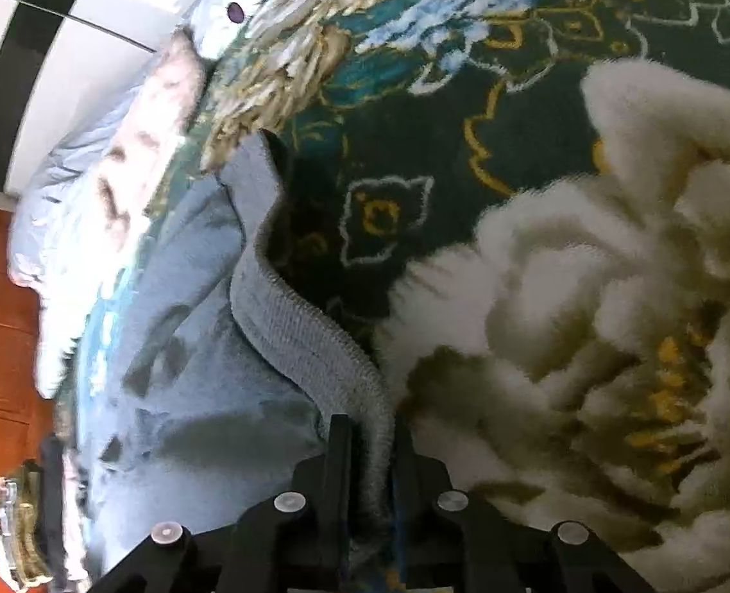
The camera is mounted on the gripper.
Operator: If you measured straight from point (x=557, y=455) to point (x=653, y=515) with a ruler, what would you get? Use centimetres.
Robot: 3.6 centimetres
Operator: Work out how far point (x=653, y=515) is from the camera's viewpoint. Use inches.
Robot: 2.9 inches
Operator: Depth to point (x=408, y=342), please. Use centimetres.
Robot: 14.4 centimetres
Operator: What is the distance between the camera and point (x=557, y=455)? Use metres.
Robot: 0.097 metres
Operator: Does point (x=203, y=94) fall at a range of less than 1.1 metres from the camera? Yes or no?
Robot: yes
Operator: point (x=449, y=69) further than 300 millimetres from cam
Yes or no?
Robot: no
